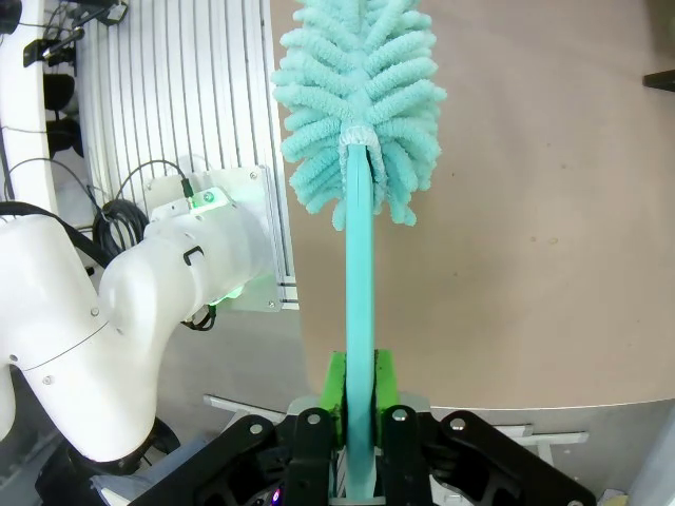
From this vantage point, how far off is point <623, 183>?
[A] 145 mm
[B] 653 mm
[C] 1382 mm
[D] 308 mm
D
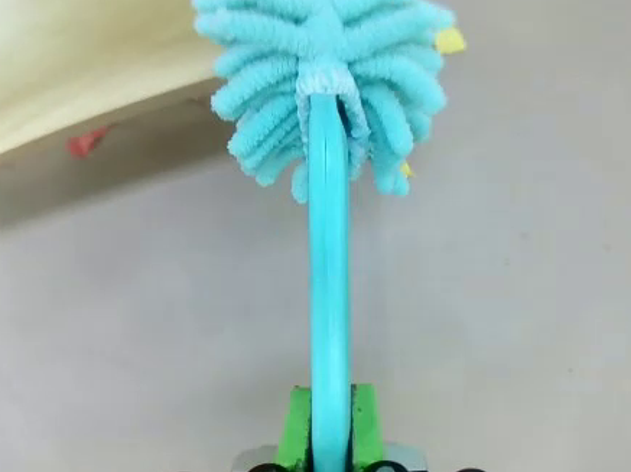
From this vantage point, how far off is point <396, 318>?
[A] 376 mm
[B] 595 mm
A
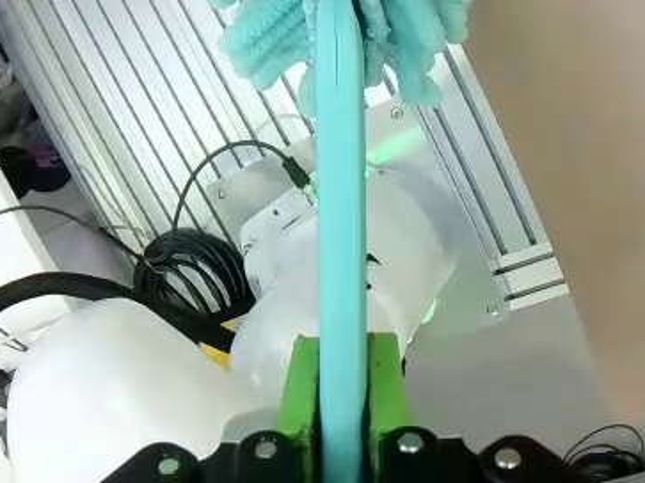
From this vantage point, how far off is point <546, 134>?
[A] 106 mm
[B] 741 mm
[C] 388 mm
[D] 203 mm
C
